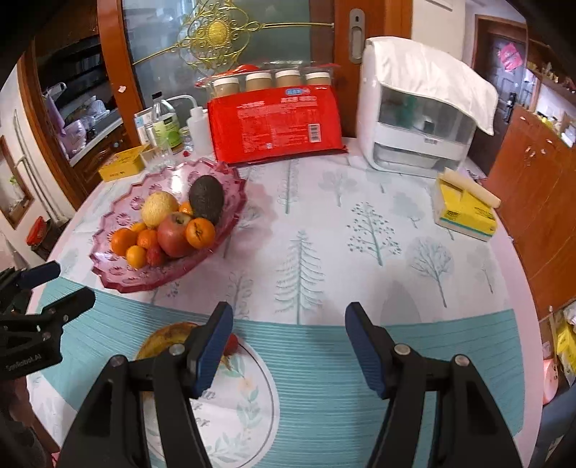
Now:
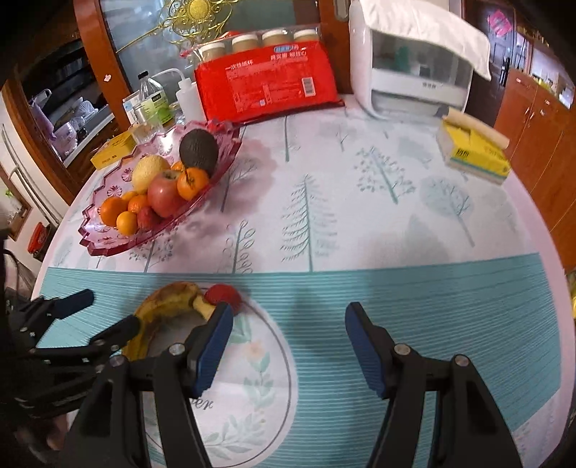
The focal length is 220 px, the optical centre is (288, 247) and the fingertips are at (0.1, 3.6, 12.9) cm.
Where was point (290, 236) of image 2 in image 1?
[283, 290]
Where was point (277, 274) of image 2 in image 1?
[269, 323]
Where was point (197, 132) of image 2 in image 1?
[206, 178]
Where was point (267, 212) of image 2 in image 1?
[264, 265]
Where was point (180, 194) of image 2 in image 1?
[188, 242]
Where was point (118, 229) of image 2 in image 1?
[127, 260]
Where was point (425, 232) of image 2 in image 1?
[403, 293]
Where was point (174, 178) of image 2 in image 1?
[183, 222]
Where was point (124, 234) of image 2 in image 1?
[133, 266]
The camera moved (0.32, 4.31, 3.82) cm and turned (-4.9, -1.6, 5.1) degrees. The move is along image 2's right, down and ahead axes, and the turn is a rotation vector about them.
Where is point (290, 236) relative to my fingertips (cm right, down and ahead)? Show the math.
Same point in image 1: (283, 290)
Lens distortion: small
Corrected for the turn = (283, 290) rotated by (4.9, 1.6, -5.1) degrees = (292, 271)
Disparity in y = 271 - 236 = 35 px
Pixels from centre = 271 - 247 = 24 px
Depth = (focal length * move down - pixels from centre * move ahead) / disparity = (220 * 4.31 - 24 * 3.82) / 35 = (948.2 - 91.68) / 35 = 856.52 / 35 = 24.5 cm
Right of the camera = (x - centre x) * depth / focal length = (290 - 288) * 24.5 / 220 = 0.2 cm
Down from the camera = (y - centre y) * depth / focal length = (236 - 247) * 24.5 / 220 = -1.2 cm
Offset = (right, down, depth) - fingertips = (0.2, -1.2, 24.5) - (0.1, 3.6, 12.9) = (0.1, -4.8, 11.6) cm
Would closing now pinch that exact spot? no
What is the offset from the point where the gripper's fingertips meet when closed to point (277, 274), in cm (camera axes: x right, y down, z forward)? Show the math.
Same point in image 1: (269, 323)
Lens distortion: too large to triangulate
Depth by eye: about 21.9 cm
Right of the camera = (x - centre x) * depth / focal length = (277 - 288) * 21.9 / 220 = -1.1 cm
Down from the camera = (y - centre y) * depth / focal length = (274 - 247) * 21.9 / 220 = 2.7 cm
Offset = (right, down, depth) - fingertips = (-1.1, 2.7, 21.9) - (0.1, 3.6, 12.9) = (-1.2, -0.9, 9.0) cm
Would closing now pinch that exact spot? no
